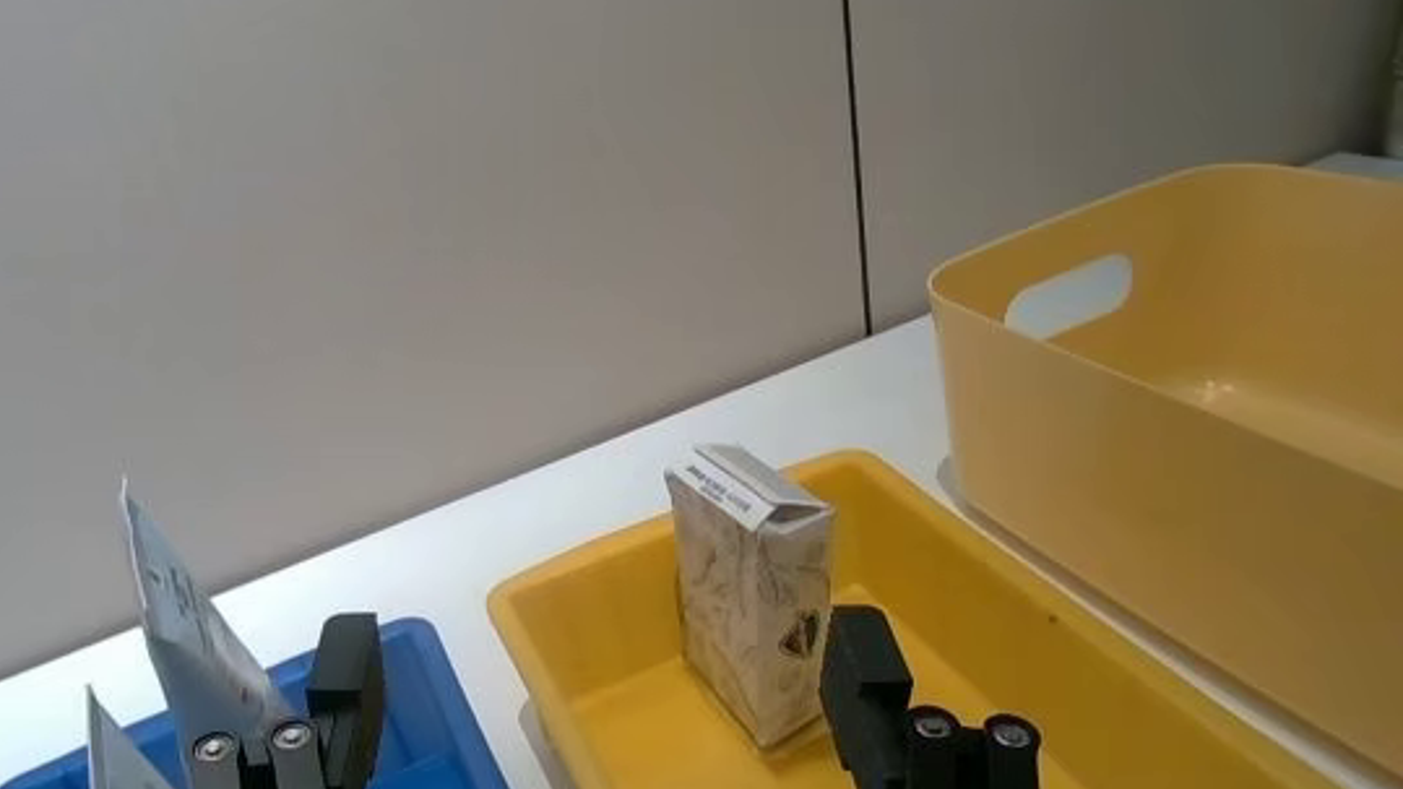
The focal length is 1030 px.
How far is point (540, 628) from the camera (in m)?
0.45
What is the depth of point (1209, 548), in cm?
38.9
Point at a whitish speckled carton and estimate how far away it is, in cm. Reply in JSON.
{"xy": [756, 587], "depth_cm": 38.3}
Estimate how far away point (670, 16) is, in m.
0.55
